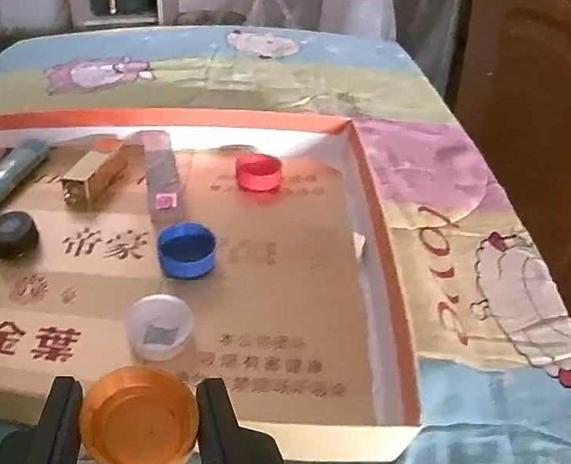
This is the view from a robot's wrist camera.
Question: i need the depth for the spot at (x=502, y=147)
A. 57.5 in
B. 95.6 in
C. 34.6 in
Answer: C

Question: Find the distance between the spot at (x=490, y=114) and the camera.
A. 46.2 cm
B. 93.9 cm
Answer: B

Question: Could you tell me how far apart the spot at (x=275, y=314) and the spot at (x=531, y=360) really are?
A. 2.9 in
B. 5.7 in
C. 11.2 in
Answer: B

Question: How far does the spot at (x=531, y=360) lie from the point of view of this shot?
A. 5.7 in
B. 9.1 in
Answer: B

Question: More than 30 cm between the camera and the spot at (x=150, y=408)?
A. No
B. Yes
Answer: A

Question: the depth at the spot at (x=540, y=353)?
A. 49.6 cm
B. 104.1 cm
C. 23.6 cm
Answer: C

